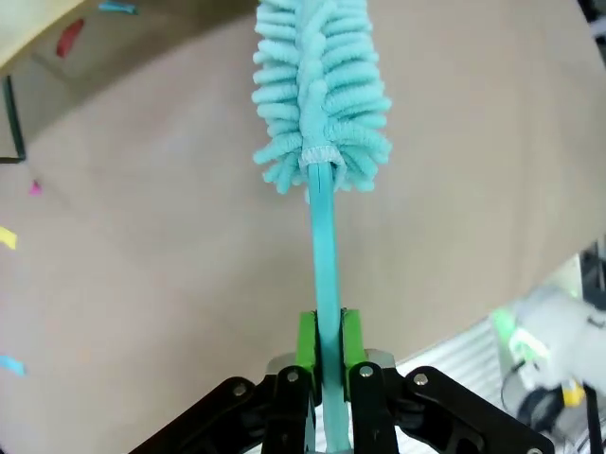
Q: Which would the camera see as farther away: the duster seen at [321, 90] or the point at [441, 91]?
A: point at [441, 91]
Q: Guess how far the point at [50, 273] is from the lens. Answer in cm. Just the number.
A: 31.7
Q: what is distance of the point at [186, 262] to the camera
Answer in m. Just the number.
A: 0.332
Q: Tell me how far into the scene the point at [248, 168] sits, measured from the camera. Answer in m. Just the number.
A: 0.325
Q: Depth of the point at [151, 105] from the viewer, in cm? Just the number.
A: 30.6
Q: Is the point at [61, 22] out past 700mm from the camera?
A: No.
